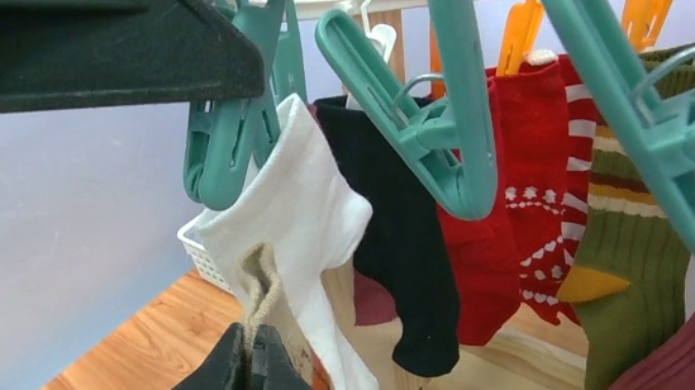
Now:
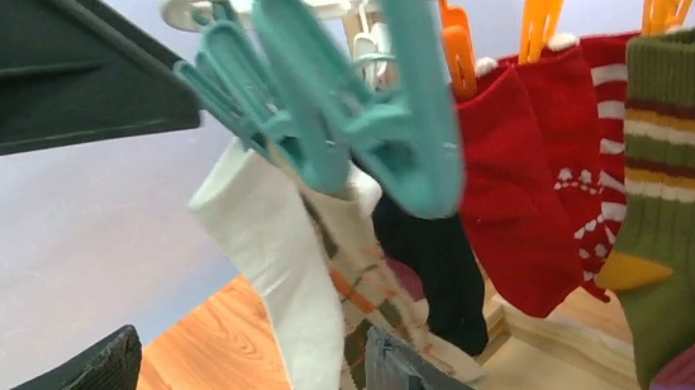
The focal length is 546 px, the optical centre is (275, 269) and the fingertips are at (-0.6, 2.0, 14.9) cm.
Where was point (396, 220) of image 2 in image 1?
[377, 238]
